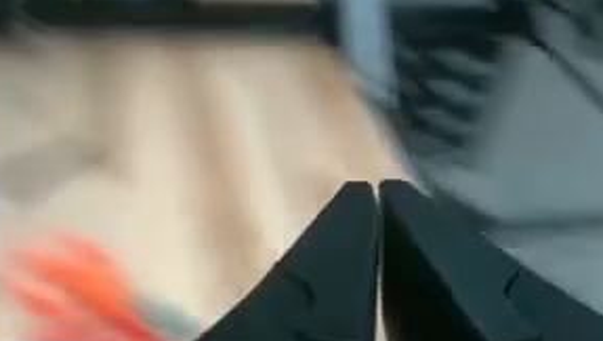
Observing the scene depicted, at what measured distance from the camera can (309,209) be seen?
0.525m

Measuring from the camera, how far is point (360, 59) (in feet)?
2.206

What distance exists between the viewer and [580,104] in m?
2.133

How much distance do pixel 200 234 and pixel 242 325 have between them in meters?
0.429

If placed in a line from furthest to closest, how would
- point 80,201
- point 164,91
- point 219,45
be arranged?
point 219,45, point 164,91, point 80,201

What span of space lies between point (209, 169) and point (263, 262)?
0.342ft

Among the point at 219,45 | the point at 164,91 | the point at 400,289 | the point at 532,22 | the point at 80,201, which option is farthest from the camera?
the point at 532,22

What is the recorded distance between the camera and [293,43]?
0.729m

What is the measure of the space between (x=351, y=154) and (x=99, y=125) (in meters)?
0.212

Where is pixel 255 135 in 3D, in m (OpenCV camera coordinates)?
(-0.039, -0.031, 0.588)

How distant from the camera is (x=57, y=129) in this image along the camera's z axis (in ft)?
1.817

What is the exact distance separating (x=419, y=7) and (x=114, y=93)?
395mm

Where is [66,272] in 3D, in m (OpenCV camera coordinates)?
(-0.148, 0.063, 0.441)

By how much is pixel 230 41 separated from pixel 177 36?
0.055 meters

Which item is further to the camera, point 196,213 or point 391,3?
point 391,3

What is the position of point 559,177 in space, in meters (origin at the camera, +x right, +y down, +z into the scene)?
(0.694, 0.019, 1.819)

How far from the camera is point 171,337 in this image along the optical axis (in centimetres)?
41.2

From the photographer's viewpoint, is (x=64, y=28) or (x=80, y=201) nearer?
(x=80, y=201)

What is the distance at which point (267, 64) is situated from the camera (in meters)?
0.684

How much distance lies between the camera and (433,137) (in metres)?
0.867

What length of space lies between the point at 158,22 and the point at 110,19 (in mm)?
48

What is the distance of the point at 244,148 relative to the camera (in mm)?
572

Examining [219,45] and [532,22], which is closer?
[219,45]
